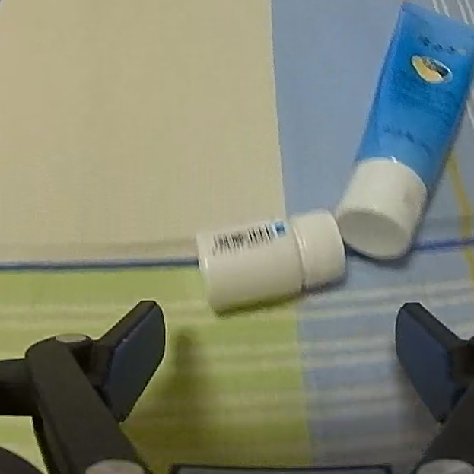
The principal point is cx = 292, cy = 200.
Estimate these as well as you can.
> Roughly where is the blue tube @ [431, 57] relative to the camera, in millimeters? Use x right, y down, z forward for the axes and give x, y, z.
(65, -54, 244)
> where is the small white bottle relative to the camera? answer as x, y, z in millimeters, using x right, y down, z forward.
(-6, 26, 179)
